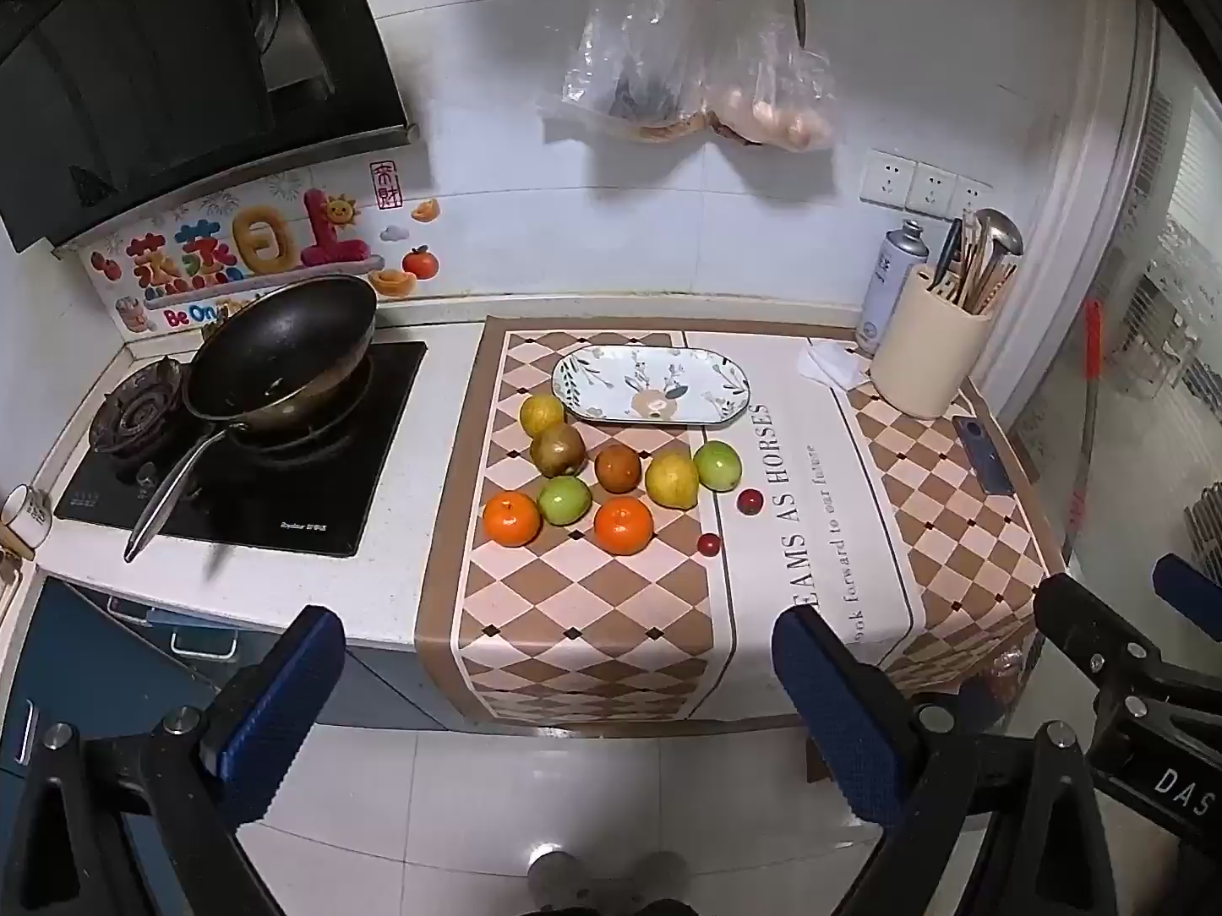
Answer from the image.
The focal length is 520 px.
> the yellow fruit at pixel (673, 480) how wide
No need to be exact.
0.06 metres
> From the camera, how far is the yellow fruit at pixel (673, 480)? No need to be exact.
0.57 metres
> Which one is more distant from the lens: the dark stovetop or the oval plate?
The oval plate
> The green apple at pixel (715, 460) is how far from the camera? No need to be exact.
0.59 metres
